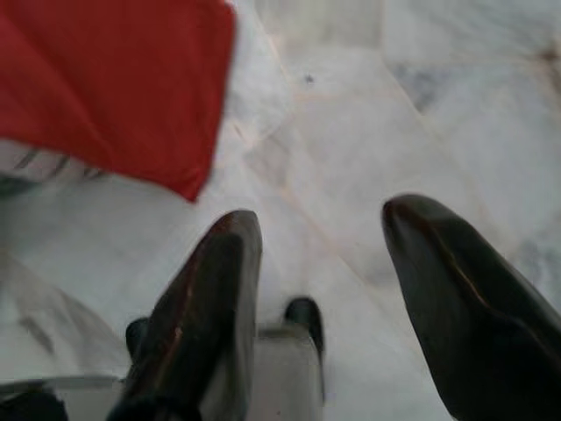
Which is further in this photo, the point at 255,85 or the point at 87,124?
the point at 255,85

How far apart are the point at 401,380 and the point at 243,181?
462 mm

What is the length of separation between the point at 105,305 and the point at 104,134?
35.6cm

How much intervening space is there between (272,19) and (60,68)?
1.370 ft

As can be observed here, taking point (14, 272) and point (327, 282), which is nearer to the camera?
point (327, 282)

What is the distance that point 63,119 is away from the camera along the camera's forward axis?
18.48 inches

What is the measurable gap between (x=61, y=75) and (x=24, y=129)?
3.29 inches

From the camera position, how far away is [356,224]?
0.66 meters

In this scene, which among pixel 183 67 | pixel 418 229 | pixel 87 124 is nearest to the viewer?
pixel 418 229

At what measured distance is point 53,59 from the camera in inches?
17.36

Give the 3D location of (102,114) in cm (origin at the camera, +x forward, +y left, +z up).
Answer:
(50.2, 25.4, 13.3)

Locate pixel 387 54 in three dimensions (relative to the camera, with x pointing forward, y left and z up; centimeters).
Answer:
(68.2, -20.8, 29.7)

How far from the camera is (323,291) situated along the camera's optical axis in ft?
2.13

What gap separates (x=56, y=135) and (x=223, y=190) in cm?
29.0

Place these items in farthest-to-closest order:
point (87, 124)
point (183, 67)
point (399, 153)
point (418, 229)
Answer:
point (399, 153), point (183, 67), point (87, 124), point (418, 229)

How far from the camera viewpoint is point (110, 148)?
528 mm

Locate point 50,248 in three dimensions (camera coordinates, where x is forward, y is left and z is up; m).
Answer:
(0.728, 0.476, -0.084)

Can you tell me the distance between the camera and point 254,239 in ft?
0.28

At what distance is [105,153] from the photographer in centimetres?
53.0

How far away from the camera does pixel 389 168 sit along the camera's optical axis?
66.3 cm

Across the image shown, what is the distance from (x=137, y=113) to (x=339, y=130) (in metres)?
0.36

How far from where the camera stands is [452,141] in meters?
0.66
